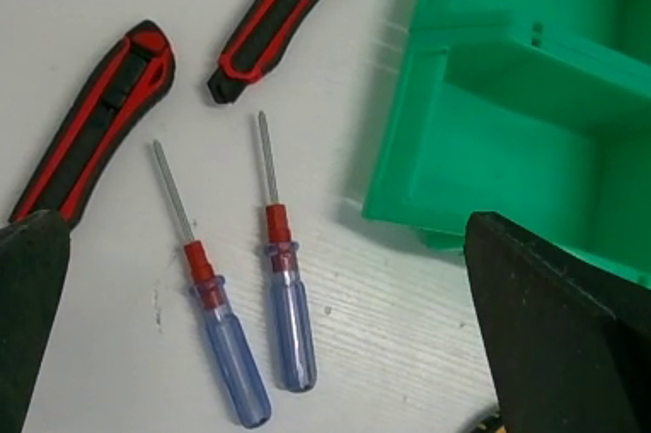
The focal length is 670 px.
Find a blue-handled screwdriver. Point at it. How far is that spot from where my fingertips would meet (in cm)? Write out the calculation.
Where the fingertips would meet: at (264, 225), depth ≈ 14.9 cm
Blue-handled screwdriver: at (288, 288), depth ≈ 36.6 cm
Forward = object depth - fingertip depth = 36.6 - 14.9 = 21.7 cm
Right of the fingertips ≈ 0.5 cm
Down from the fingertips ≈ 5.8 cm
Straight-line distance = √(forward² + right² + down²) = √(21.7² + 0.5² + 5.8²) = 22.5 cm
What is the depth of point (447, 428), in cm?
38.6
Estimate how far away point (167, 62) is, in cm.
37.6
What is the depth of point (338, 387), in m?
0.376
